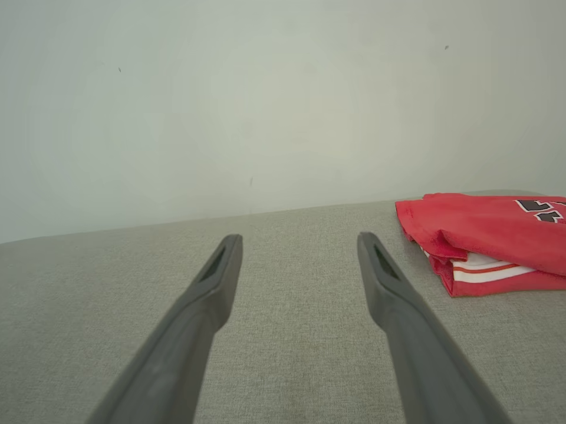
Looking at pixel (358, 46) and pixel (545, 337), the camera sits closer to pixel (545, 337).
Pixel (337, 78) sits 0.509 meters from the camera.
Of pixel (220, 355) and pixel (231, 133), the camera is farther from pixel (231, 133).
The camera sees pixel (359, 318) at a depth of 0.236 meters.
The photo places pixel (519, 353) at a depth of 0.184 meters.
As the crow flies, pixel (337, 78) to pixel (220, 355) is 0.469 meters.
